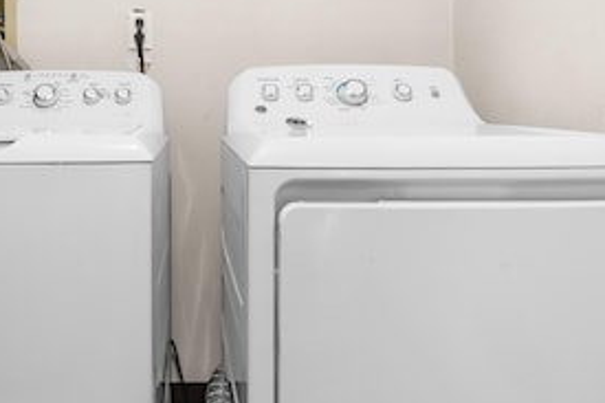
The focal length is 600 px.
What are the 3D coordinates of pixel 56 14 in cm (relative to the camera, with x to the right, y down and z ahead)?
(-70, -53, 154)

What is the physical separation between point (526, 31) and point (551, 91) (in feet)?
0.52

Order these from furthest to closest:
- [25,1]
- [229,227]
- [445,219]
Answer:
1. [25,1]
2. [229,227]
3. [445,219]

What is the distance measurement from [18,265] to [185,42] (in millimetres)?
933

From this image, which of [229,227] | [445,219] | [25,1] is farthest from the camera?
[25,1]

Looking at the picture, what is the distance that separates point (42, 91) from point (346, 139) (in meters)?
0.83

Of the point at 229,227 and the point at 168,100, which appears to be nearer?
the point at 229,227

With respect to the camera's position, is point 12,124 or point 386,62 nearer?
point 12,124

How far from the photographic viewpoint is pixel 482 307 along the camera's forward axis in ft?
3.01

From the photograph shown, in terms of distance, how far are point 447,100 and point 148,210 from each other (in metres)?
0.84

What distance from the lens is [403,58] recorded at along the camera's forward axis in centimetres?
177

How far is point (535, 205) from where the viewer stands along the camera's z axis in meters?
0.92

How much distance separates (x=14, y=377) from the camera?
91cm

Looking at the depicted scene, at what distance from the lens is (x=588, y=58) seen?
1234 millimetres

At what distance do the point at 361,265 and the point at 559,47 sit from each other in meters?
0.75

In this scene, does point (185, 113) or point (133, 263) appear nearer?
point (133, 263)

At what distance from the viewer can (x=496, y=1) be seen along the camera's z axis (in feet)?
5.04

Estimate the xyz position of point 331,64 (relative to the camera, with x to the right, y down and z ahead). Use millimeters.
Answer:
(67, -361, 1568)

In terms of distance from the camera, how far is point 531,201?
934mm

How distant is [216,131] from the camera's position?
5.58ft

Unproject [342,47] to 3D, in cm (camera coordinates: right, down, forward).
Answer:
(11, -45, 172)

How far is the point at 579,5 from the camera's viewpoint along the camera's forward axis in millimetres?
1236

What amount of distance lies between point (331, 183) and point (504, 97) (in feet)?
2.85
